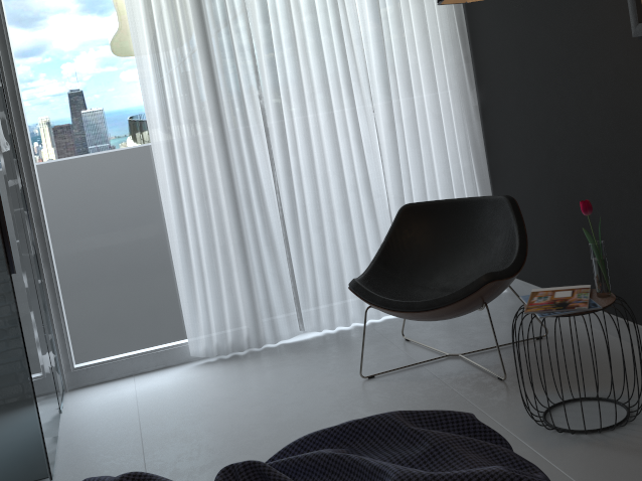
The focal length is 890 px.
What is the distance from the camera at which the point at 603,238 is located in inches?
158

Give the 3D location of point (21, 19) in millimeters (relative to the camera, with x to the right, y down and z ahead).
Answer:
(-1533, -1130, 4492)

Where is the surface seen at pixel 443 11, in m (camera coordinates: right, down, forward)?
(0.68, -1.28, 4.86)

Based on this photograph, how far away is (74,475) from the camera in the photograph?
3608 mm

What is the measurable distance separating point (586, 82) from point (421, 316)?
1.26m

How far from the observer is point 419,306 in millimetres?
3815

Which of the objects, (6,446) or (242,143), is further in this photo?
(242,143)

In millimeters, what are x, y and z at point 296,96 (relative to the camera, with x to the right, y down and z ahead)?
(-133, -781, 4763)

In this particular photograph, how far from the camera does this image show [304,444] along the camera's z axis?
1.95m

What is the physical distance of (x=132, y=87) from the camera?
467 centimetres

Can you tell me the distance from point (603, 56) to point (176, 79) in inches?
85.5

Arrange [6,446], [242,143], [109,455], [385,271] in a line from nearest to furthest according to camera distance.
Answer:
[6,446] → [109,455] → [385,271] → [242,143]

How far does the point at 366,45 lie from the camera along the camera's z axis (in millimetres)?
4802

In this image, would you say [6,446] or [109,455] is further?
[109,455]

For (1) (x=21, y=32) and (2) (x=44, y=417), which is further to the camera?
(1) (x=21, y=32)

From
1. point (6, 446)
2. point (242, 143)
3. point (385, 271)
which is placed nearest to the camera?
point (6, 446)

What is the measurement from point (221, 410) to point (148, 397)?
53cm

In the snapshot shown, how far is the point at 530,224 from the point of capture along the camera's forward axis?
15.5 feet

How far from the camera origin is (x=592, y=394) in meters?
3.50

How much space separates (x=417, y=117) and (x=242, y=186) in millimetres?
1062

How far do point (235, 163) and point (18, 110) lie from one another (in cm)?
114

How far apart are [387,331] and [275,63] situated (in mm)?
1546

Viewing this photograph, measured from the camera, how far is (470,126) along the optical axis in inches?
198
